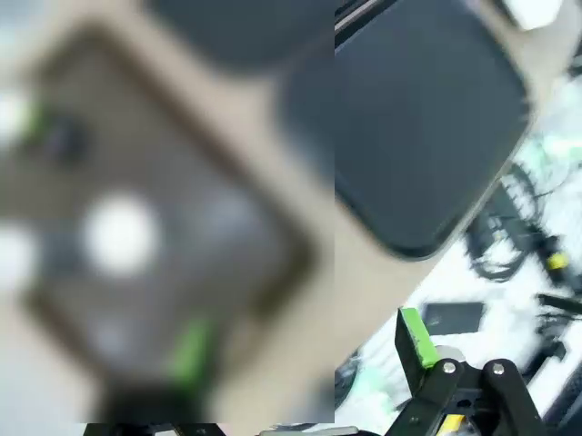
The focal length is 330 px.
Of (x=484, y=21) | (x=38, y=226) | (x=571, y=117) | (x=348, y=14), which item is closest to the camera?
(x=38, y=226)

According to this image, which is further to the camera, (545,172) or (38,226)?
(545,172)

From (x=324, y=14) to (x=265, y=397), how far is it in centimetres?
45.6

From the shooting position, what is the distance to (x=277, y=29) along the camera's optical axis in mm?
317

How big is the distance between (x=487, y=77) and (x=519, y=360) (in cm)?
65.1

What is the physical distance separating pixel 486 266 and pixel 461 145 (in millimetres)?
303

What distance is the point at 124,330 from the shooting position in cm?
31.4

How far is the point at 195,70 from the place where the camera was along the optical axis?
30.9 centimetres

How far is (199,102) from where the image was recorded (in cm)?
31.4

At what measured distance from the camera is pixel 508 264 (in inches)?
22.95

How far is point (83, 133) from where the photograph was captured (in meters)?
0.29

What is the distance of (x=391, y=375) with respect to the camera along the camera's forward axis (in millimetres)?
537

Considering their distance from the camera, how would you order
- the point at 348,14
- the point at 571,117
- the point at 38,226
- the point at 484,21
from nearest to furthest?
the point at 38,226 → the point at 348,14 → the point at 484,21 → the point at 571,117

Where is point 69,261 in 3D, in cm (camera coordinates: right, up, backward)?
(-24.8, -2.8, -29.7)

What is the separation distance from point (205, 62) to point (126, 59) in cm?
9.2

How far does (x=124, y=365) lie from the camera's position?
1.035 feet

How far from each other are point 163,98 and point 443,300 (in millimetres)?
547

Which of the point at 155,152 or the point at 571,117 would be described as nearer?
the point at 155,152

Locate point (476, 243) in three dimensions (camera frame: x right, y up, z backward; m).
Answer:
(0.330, -0.016, -0.548)

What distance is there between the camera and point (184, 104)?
311 mm

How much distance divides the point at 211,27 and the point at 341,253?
293 millimetres

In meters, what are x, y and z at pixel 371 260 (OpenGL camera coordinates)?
(0.084, -0.029, -0.365)

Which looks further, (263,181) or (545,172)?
(545,172)
